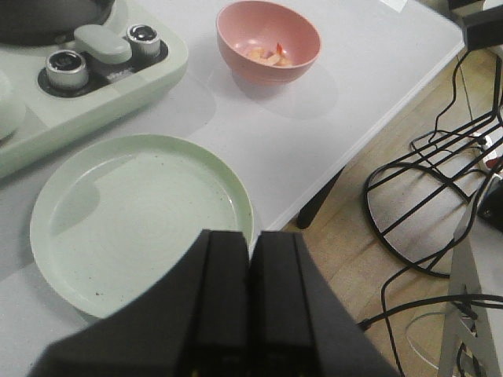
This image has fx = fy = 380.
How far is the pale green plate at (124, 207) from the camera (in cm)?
32.8
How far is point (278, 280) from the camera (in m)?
0.089
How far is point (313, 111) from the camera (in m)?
0.503
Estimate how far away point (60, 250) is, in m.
0.321
